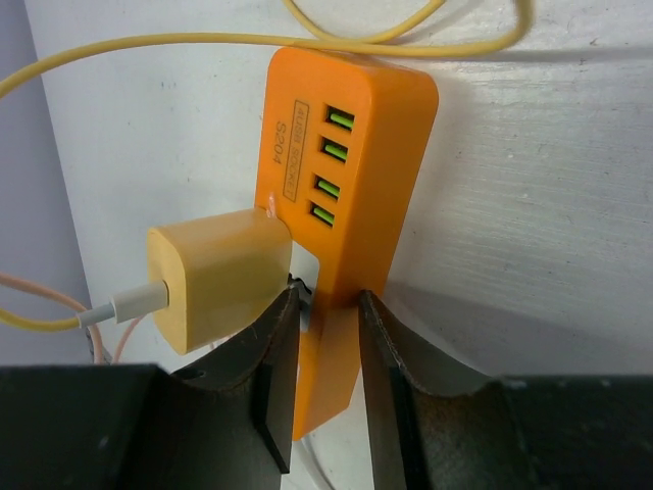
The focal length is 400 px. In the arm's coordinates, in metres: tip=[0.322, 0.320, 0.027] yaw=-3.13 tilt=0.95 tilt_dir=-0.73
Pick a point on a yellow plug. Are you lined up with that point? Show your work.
Yellow plug: at (222, 265)
Spot straight below the gripper: (330, 299)
Error right in the image ≈ -0.010 m
Error up in the image ≈ 0.019 m
Image right, in the arm's axes = (cos(yaw), sin(yaw)) = (cos(-3.13), sin(-3.13)) = (-1.000, -0.012)
Image up, in the arm's axes = (-sin(yaw), cos(yaw)) = (0.012, -1.000)
Move = error right × image right + error up × image up = -0.010 × (-1.000, -0.012) + 0.019 × (0.012, -1.000) = (0.010, -0.019) m
New position = tip + move = (0.322, 0.320) + (0.010, -0.019) = (0.332, 0.301) m
Distance to move = √(0.010² + (-0.019)²) = 0.021 m
Lined up (within 0.02 m)? 0.021 ≥ 0.02, so no
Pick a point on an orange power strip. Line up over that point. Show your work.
Orange power strip: at (348, 119)
Spot straight below the gripper: (330, 299)
Error right in the image ≈ 0.016 m
Error up in the image ≈ 0.063 m
Image right, in the arm's axes = (cos(yaw), sin(yaw)) = (cos(-3.13), sin(-3.13)) = (-1.000, -0.012)
Image up, in the arm's axes = (-sin(yaw), cos(yaw)) = (0.012, -1.000)
Move = error right × image right + error up × image up = 0.016 × (-1.000, -0.012) + 0.063 × (0.012, -1.000) = (-0.015, -0.063) m
New position = tip + move = (0.322, 0.320) + (-0.015, -0.063) = (0.307, 0.257) m
Distance to move = √((-0.015)² + (-0.063)²) = 0.065 m
Lined up before the move (within 0.02 m)? 0.065 ≥ 0.02, so no
